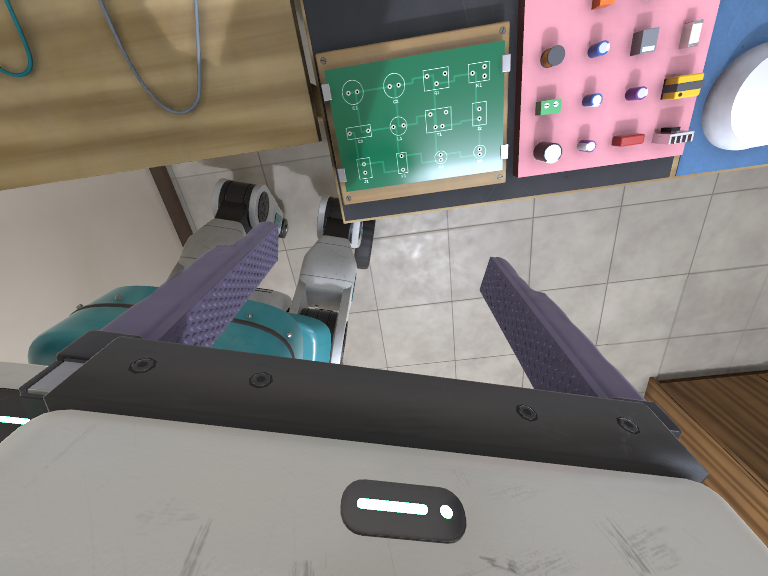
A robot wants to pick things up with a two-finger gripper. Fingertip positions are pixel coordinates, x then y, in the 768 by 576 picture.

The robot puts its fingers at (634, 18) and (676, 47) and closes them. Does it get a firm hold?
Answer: No

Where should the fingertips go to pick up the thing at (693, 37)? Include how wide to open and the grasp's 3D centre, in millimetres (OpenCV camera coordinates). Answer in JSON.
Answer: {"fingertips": [[670, 38], [702, 33]], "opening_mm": 33, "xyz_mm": [324, -269, 357]}

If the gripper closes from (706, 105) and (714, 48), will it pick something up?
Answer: No

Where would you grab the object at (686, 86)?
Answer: [[672, 109], [682, 64]]

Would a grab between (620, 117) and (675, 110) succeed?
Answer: No

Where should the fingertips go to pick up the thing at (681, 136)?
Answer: [[663, 151], [671, 117]]

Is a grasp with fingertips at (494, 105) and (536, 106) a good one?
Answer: No

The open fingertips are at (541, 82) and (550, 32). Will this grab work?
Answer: Yes

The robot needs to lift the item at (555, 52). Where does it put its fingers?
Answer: [[547, 37], [551, 78]]

